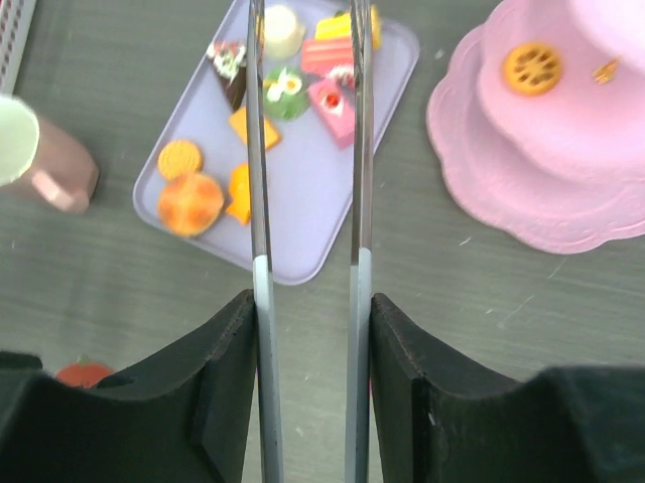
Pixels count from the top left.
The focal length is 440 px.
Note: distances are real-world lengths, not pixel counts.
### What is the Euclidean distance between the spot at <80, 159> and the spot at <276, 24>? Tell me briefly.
Straight line: 24.9 centimeters.

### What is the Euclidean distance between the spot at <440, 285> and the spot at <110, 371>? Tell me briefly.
Straight line: 34.8 centimeters.

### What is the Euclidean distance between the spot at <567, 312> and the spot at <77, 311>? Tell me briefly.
Straight line: 49.9 centimeters.

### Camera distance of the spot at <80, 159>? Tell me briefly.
The spot at <80, 159> sits about 43.5 centimeters away.

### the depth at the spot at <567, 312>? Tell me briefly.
Close to 41.9 centimeters.

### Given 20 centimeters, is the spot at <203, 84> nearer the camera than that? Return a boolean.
False

